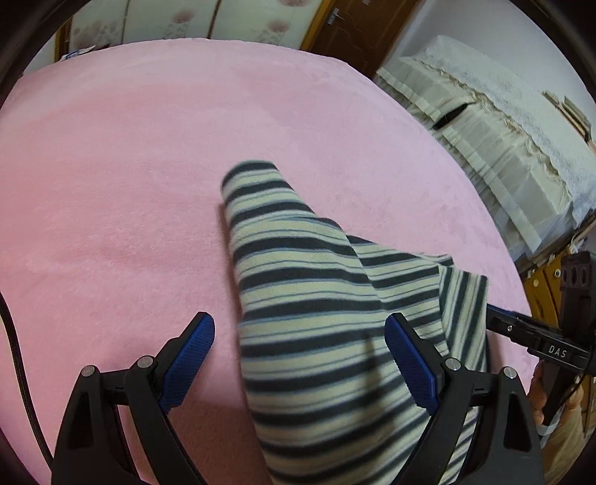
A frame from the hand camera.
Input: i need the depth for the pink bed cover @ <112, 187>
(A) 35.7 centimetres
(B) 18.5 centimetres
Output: (B)
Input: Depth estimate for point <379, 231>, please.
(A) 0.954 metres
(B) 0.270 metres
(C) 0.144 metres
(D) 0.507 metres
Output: (B)
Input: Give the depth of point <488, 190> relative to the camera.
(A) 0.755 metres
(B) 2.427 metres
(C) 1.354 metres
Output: (A)
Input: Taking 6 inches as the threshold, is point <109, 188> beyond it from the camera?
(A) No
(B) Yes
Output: (B)
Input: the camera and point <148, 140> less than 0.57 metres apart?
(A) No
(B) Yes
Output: (B)
